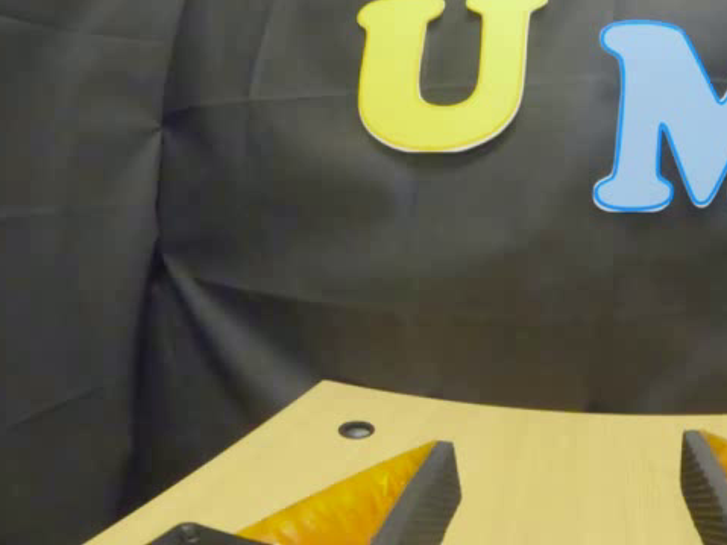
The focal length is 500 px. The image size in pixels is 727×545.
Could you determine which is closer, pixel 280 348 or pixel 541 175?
pixel 541 175

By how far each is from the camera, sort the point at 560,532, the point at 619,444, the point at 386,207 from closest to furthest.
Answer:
the point at 560,532
the point at 619,444
the point at 386,207

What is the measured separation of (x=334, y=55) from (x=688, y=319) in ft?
2.575

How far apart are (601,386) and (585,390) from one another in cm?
2.9

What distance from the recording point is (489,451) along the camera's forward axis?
63.1 centimetres

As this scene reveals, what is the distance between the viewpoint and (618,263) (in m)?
0.649

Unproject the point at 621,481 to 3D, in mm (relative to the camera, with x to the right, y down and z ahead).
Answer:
(294, 314, 502)

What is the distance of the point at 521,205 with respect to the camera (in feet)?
2.280

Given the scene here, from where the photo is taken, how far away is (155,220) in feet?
3.408

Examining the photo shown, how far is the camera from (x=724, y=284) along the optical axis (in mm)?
582

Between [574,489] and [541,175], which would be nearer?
[574,489]

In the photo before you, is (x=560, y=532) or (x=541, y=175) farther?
(x=541, y=175)

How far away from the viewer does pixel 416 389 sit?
0.840m

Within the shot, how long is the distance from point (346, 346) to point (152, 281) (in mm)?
513

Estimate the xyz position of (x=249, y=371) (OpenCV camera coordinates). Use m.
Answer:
(-0.253, 0.230, 0.997)

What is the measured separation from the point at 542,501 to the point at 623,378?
304mm

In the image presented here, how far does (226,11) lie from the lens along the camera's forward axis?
0.891 meters

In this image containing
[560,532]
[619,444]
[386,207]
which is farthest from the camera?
[386,207]

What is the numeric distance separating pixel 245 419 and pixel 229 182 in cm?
56.3

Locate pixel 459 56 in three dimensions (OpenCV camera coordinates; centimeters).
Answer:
(12.9, -38.7, 69.6)

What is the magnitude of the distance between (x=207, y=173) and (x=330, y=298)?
0.386 meters

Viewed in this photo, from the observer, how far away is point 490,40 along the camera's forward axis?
668 millimetres

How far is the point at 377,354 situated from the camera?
2.805ft
